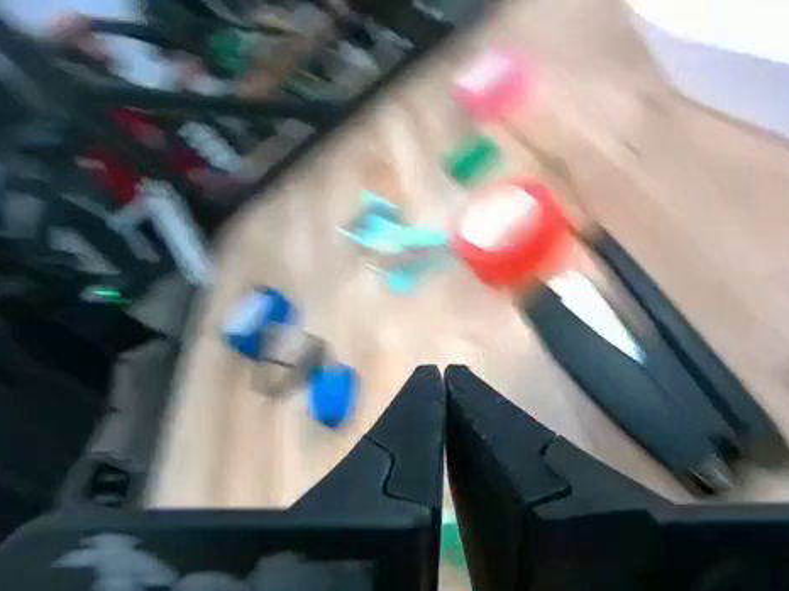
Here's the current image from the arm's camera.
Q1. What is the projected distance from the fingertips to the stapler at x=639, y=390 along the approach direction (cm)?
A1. about 7.7 cm

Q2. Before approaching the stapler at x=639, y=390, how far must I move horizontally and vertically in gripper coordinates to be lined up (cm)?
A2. 7.5 cm right / 4.2 cm down

